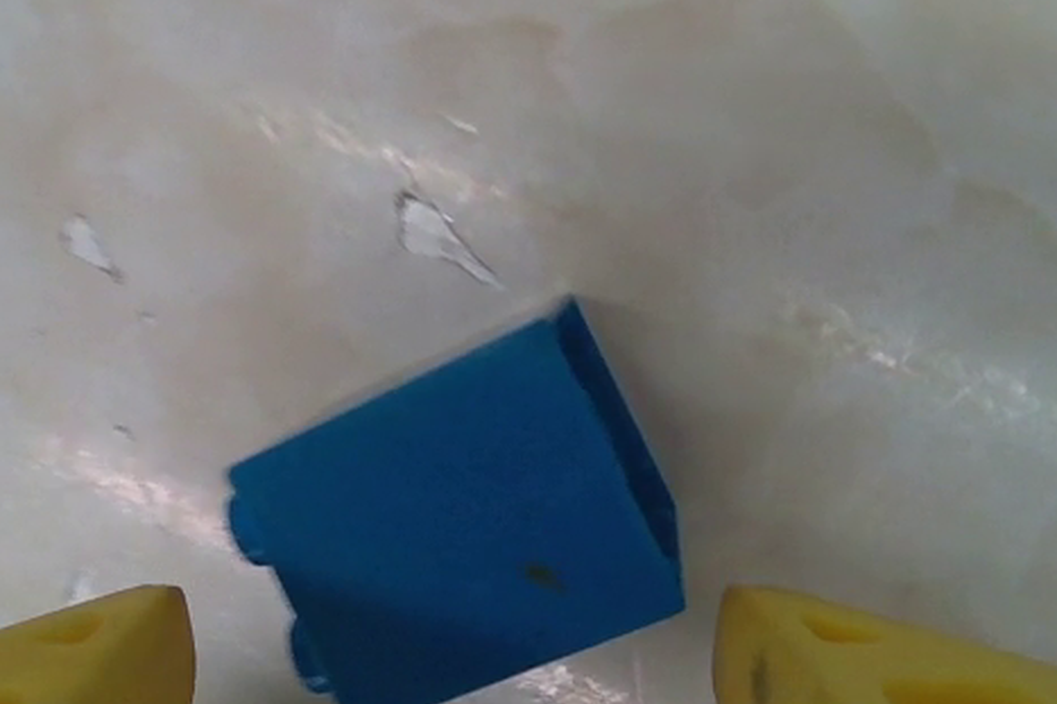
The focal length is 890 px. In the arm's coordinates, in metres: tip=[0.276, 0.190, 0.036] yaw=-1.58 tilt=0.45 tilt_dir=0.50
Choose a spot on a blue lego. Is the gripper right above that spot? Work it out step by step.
Blue lego: at (471, 528)
Spot straight below the gripper: (454, 631)
Error right in the image: about 0.003 m
Error up in the image: about 0.012 m
Image right, in the arm's axes = (cos(yaw), sin(yaw)) = (cos(-1.58), sin(-1.58)) = (-0.009, -1.000)
Image up, in the arm's axes = (-sin(yaw), cos(yaw)) = (1.000, -0.009)
Move = error right * image right + error up * image up = 0.003 * (-0.009, -1.000) + 0.012 * (1.000, -0.009) = (0.012, -0.003) m
Target = tip + move = (0.276, 0.190) + (0.012, -0.003) = (0.288, 0.187) m
Length of the move = sqrt(0.012^2 + (-0.003)^2) = 0.012 m
Lined up (within 0.02 m)? 0.012 < 0.02, so yes
